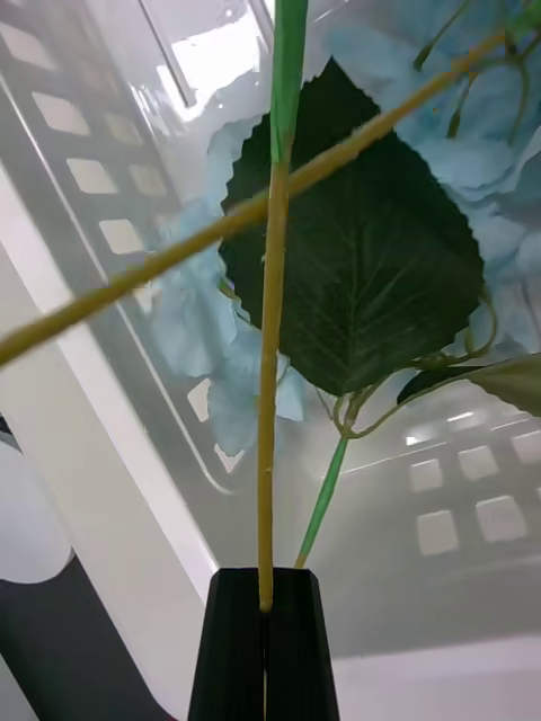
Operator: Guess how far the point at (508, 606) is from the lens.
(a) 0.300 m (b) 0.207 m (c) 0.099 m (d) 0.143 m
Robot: (d) 0.143 m
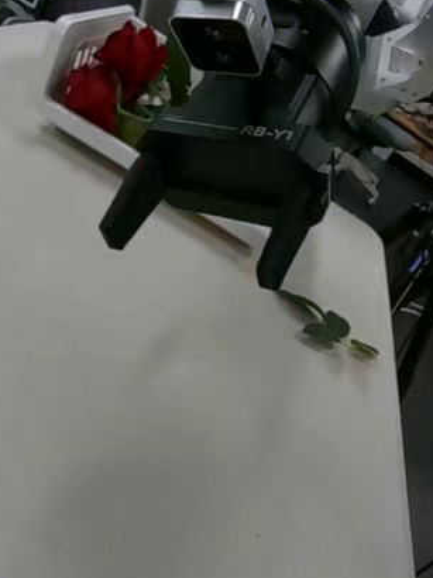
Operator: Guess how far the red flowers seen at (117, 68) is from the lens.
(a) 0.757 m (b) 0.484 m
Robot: (a) 0.757 m
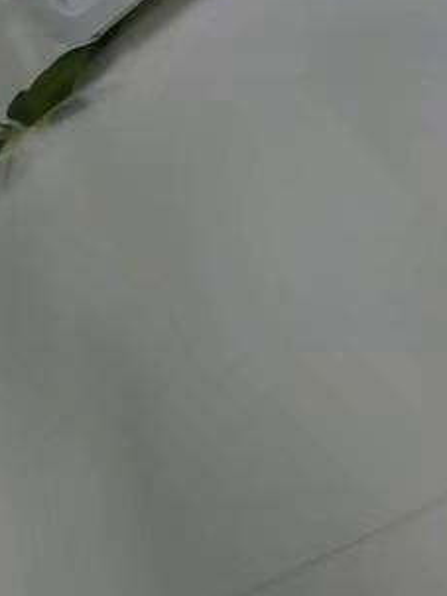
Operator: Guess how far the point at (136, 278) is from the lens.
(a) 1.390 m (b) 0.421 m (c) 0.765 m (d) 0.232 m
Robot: (b) 0.421 m
